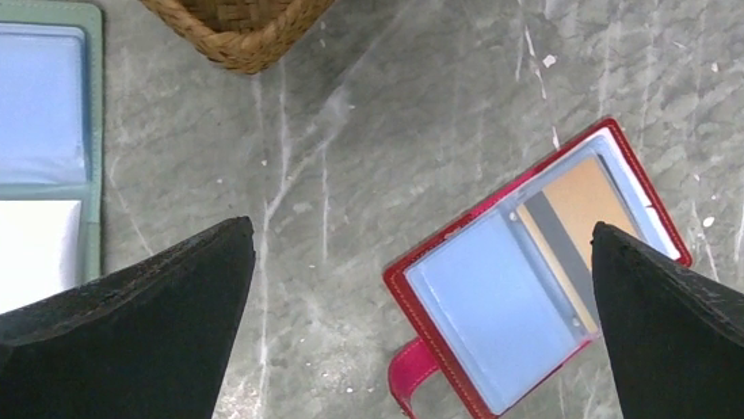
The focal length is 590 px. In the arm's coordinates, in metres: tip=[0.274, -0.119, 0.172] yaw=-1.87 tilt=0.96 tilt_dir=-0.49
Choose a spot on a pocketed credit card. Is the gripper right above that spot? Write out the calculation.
Pocketed credit card: at (575, 201)
Where the gripper would land: (351, 210)
Gap right in the picture ≈ 0.121 m
Gap up in the picture ≈ 0.006 m
Picture right, in the arm's axes = (cos(yaw), sin(yaw)) = (cos(-1.87), sin(-1.87)) = (-0.295, -0.956)
Picture up, in the arm's axes = (-sin(yaw), cos(yaw)) = (0.956, -0.295)
Move = gap right × picture right + gap up × picture up = 0.121 × (-0.295, -0.956) + 0.006 × (0.956, -0.295) = (-0.030, -0.117) m
Goal = tip + move = (0.274, -0.119) + (-0.030, -0.117) = (0.244, -0.236) m
Distance to move = √((-0.030)² + (-0.117)²) = 0.121 m
Lined up (within 0.02 m)? 0.121 ≥ 0.02, so no
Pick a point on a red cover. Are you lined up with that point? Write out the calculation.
Red cover: at (427, 342)
Where the gripper would land: (351, 210)
Gap right in the picture ≈ 0.041 m
Gap up in the picture ≈ -0.070 m
Picture right, in the arm's axes = (cos(yaw), sin(yaw)) = (cos(-1.87), sin(-1.87)) = (-0.295, -0.956)
Picture up, in the arm's axes = (-sin(yaw), cos(yaw)) = (0.956, -0.295)
Move = gap right × picture right + gap up × picture up = 0.041 × (-0.295, -0.956) + (-0.070) × (0.956, -0.295) = (-0.079, -0.019) m
Goal = tip + move = (0.274, -0.119) + (-0.079, -0.019) = (0.195, -0.138) m
Distance to move = √((-0.079)² + (-0.019)²) = 0.081 m
Lined up (within 0.02 m)? 0.081 ≥ 0.02, so no
